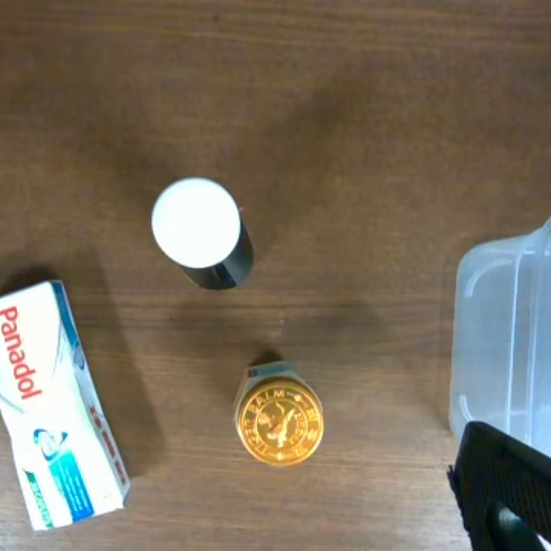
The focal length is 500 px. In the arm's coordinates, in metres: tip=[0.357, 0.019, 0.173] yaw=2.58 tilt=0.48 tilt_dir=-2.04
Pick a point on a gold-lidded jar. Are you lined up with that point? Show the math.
Gold-lidded jar: pixel (277, 404)
Going straight down, the gripper lands at: (233, 345)
Offset right in the picture: about 0.020 m
Offset up in the picture: about -0.021 m
Picture right, in the arm's axes = (cos(yaw), sin(yaw)) = (cos(2.58), sin(2.58)) = (-0.846, 0.533)
Picture up, in the arm's axes = (-sin(yaw), cos(yaw)) = (-0.533, -0.846)
Move = offset right * picture right + offset up * picture up = 0.020 * (-0.846, 0.533) + (-0.021) * (-0.533, -0.846) = (-0.006, 0.028) m
New position = tip + move = (0.357, 0.019) + (-0.006, 0.028) = (0.351, 0.047) m
Distance to move = sqrt((-0.006)^2 + 0.028^2) = 0.029 m
Lined up (within 0.02 m)? 0.029 >= 0.02, so no
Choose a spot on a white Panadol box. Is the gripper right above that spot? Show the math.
White Panadol box: pixel (74, 481)
Going straight down, the gripper lands at: (233, 345)
Offset right in the picture: about -0.079 m
Offset up in the picture: about -0.065 m
Picture right, in the arm's axes = (cos(yaw), sin(yaw)) = (cos(2.58), sin(2.58)) = (-0.846, 0.533)
Picture up, in the arm's axes = (-sin(yaw), cos(yaw)) = (-0.533, -0.846)
Move = offset right * picture right + offset up * picture up = -0.079 * (-0.846, 0.533) + (-0.065) * (-0.533, -0.846) = (0.101, 0.013) m
New position = tip + move = (0.357, 0.019) + (0.101, 0.013) = (0.458, 0.032) m
Distance to move = sqrt(0.101^2 + 0.013^2) = 0.102 m
Lined up (within 0.02 m)? 0.102 >= 0.02, so no
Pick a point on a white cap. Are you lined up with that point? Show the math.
White cap: pixel (196, 211)
Going straight down, the gripper lands at: (233, 345)
Offset right in the picture: about -0.012 m
Offset up in the picture: about 0.058 m
Picture right, in the arm's axes = (cos(yaw), sin(yaw)) = (cos(2.58), sin(2.58)) = (-0.846, 0.533)
Picture up, in the arm's axes = (-sin(yaw), cos(yaw)) = (-0.533, -0.846)
Move = offset right * picture right + offset up * picture up = -0.012 * (-0.846, 0.533) + 0.058 * (-0.533, -0.846) = (-0.021, -0.055) m
New position = tip + move = (0.357, 0.019) + (-0.021, -0.055) = (0.336, -0.036) m
Distance to move = sqrt((-0.021)^2 + (-0.055)^2) = 0.059 m
Lined up (within 0.02 m)? 0.059 >= 0.02, so no
